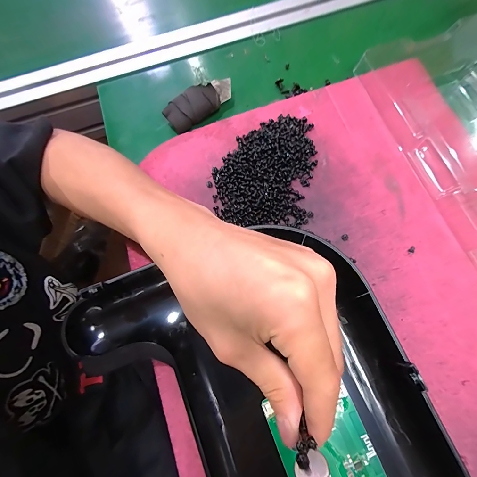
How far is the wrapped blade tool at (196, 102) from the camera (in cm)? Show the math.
Edge pixels: (168, 123), (230, 79)
Physical size across the view ≈ 7.6 cm
Size in the image = √((230 − 168)² + (123 − 79)²) = 76 px
Focal length ≈ 280 px
Distance from the camera = focal length × physical size ÷ size in the image = 280 × 7.6 ÷ 76 = 28.0 cm
